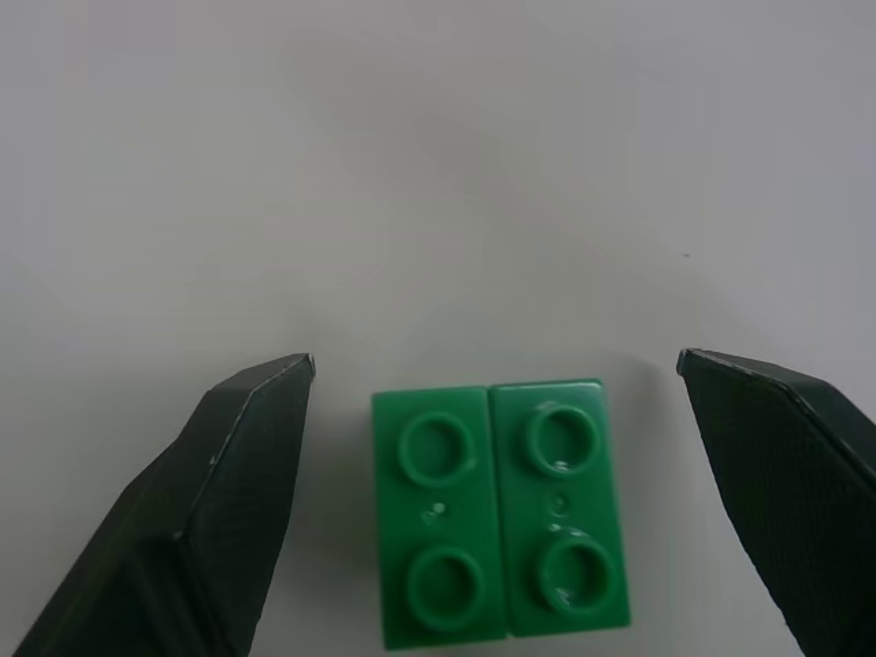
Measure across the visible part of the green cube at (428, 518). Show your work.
Physical size ~ 1.7 cm
Endpoints: (379, 521), (497, 514)
Size in pixels = sqrt((497 - 379)**2 + (521 - 514)**2) = 118 px
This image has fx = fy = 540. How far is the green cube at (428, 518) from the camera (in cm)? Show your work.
Distance from the camera = focal length * physical size / size in pixels = 540 * 1.7 / 118 = 7.8 cm
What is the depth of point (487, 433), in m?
0.079
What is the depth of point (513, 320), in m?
0.114
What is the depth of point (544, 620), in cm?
7.3
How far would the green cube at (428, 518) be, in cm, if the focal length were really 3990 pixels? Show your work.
Distance from the camera = focal length * physical size / size in pixels = 3990 * 1.7 / 118 = 57.5 cm
